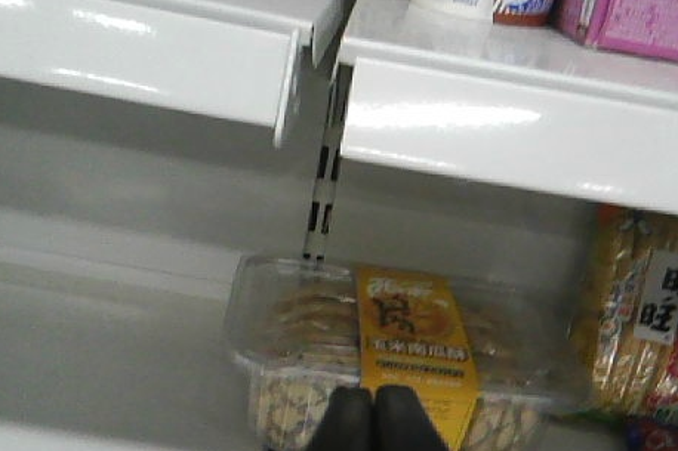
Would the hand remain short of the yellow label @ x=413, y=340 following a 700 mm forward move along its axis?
no
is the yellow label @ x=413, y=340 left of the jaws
no
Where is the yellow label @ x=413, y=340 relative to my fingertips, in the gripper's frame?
right: 28 mm, then down: 152 mm, then forward: 322 mm
